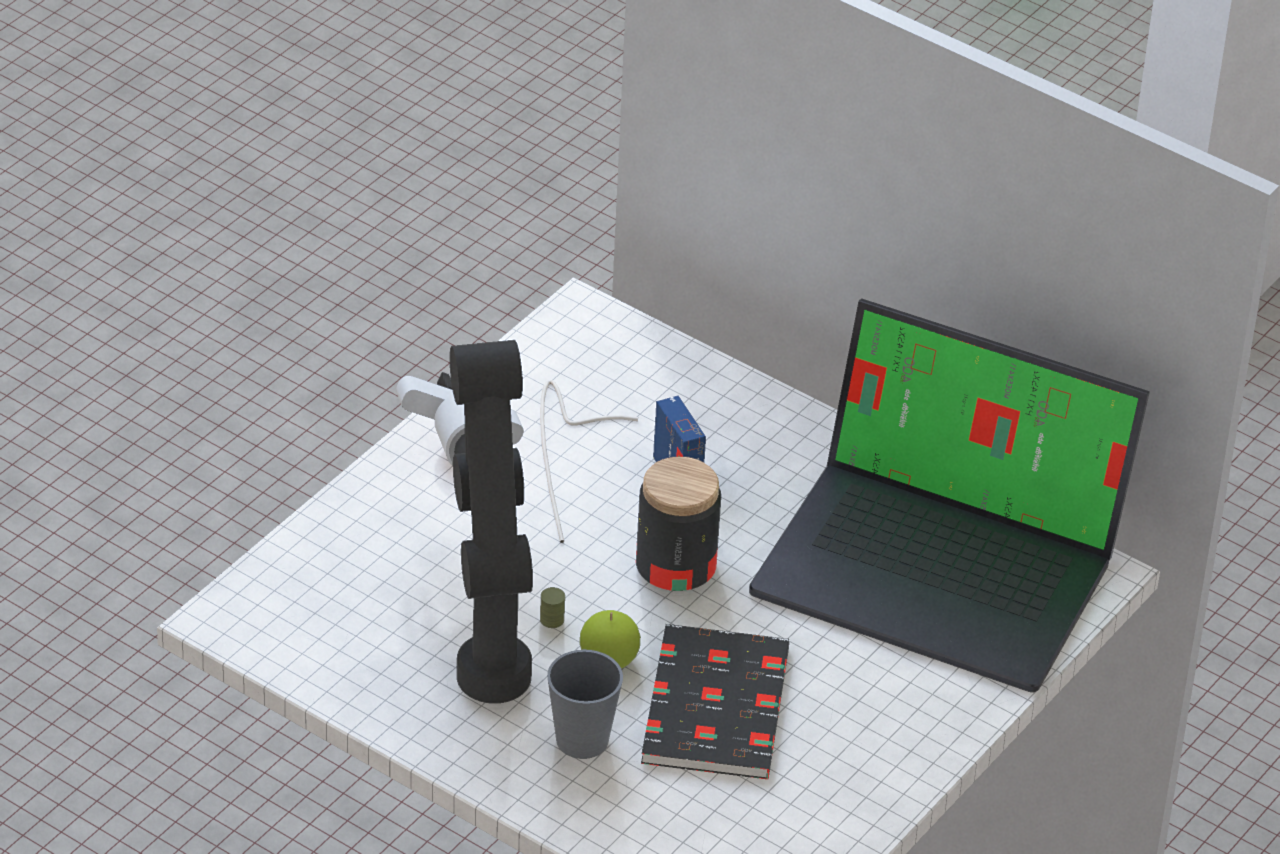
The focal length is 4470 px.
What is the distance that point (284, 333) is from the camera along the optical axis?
652.4cm

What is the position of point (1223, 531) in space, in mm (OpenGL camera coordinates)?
(821, -147, -6286)

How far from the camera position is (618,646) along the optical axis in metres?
4.70

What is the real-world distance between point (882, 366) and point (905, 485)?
142mm

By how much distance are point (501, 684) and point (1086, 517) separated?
68.4 centimetres

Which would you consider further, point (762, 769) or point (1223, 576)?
point (1223, 576)

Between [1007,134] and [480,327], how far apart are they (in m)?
1.86

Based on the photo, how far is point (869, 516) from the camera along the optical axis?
491.5 centimetres

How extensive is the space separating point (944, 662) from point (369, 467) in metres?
0.69

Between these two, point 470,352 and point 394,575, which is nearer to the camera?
point 470,352

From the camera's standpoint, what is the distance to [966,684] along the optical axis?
4744 millimetres

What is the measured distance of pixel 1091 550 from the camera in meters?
4.88

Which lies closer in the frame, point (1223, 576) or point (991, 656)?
point (991, 656)

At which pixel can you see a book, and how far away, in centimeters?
(716,701), 468.9 centimeters

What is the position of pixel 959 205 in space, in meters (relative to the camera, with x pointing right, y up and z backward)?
(0.351, 0.244, -4.913)

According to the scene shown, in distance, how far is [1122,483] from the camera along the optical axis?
190.51 inches

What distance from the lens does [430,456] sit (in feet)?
16.33

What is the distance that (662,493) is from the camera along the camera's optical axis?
4762 millimetres
